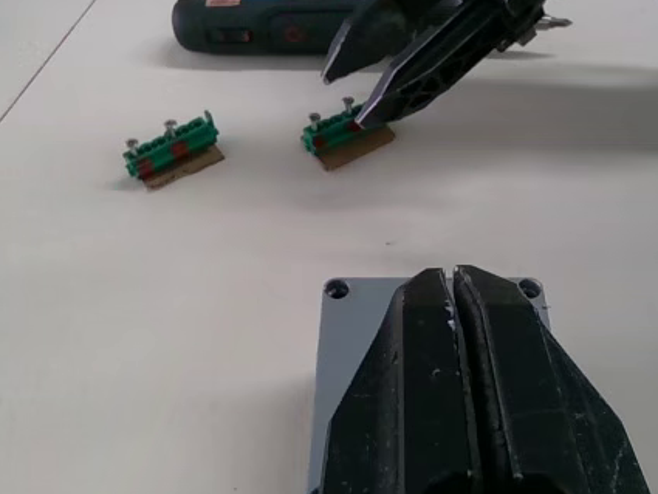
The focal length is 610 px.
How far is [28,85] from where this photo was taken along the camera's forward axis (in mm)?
391

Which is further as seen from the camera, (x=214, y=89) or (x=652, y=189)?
(x=214, y=89)

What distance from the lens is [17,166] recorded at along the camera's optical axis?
1.122 feet

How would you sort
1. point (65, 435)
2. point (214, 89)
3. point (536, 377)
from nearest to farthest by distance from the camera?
point (536, 377), point (65, 435), point (214, 89)

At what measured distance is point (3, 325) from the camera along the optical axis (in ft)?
0.911

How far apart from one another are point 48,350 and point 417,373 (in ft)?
0.785

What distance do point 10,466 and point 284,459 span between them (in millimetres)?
102

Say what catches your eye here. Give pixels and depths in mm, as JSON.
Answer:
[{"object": "electric screwdriver", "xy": [276, 20], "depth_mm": 357}]

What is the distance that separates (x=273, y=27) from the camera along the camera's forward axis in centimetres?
35.9

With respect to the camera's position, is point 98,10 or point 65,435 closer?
point 65,435

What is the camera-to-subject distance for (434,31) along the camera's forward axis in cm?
26.3

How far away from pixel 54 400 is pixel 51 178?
0.432ft

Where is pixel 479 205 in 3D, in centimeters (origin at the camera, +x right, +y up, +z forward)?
(7.3, 2.0, 28.8)

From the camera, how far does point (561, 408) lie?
0.061m

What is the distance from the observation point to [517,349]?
68 mm

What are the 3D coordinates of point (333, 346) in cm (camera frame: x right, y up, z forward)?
(0.2, -3.0, 18.6)

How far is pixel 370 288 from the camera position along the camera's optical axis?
19.9 cm

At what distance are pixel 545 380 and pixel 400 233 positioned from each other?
22.2 cm
